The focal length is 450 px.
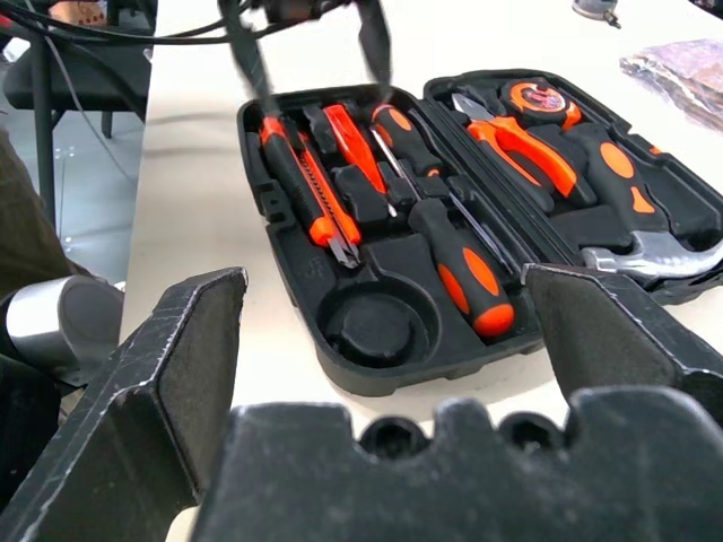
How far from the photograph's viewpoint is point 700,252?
259mm

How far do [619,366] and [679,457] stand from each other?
2.8 centimetres

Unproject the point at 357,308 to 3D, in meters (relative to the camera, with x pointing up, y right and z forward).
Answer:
(-0.020, 0.001, 0.223)

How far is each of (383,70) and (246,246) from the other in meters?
0.154

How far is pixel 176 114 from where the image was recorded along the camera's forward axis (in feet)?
1.189

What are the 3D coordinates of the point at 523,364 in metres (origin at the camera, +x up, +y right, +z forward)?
(-0.049, 0.085, 0.225)

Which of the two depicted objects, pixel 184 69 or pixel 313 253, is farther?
pixel 184 69

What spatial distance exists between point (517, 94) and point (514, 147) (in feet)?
0.241

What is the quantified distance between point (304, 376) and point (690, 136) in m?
0.430

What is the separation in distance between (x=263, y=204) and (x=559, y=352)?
0.657 feet

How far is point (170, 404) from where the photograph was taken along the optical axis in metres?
0.059

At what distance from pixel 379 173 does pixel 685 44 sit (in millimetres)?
419

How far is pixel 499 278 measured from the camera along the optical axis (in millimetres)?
245

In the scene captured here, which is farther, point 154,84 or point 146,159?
point 154,84

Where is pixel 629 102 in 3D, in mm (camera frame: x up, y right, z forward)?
(167, 277, 446)

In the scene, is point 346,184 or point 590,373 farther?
point 346,184

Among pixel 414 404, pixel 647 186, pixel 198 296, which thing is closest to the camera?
pixel 198 296

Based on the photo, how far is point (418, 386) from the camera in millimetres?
213

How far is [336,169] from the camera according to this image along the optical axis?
29.4 cm

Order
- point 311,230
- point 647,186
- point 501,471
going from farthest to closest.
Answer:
point 647,186
point 311,230
point 501,471

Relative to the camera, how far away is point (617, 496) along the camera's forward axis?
0.039 metres

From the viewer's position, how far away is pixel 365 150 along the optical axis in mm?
310

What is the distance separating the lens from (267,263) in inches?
10.33
